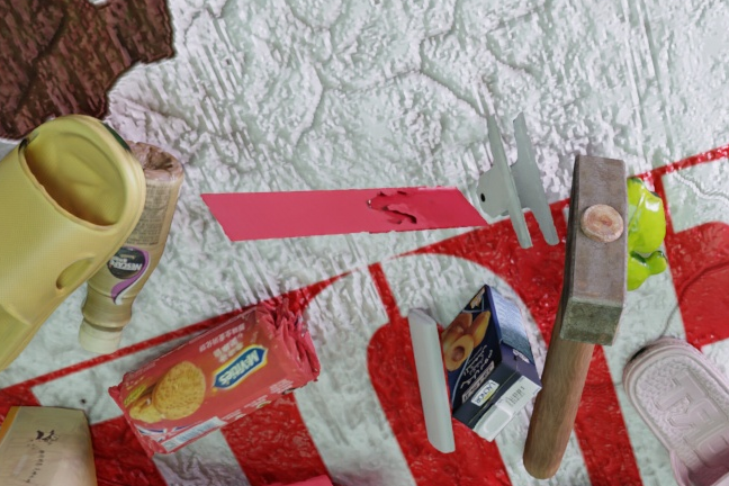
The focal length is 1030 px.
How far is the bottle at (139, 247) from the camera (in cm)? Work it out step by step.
Edges: (160, 147), (95, 354)
Real span ≈ 16.3 cm
Span in pixels = sqrt((160 - 95)^2 + (354 - 147)^2) = 217 px
Depth = focal length * real span / span in pixels = 1030 * 16.3 / 217 = 77.4 cm
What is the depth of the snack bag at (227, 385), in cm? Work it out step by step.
Edges: (128, 423), (306, 330)
Real span ≈ 16.2 cm
Span in pixels = sqrt((306 - 128)^2 + (423 - 330)^2) = 201 px
Depth = focal length * real span / span in pixels = 1030 * 16.2 / 201 = 83.0 cm
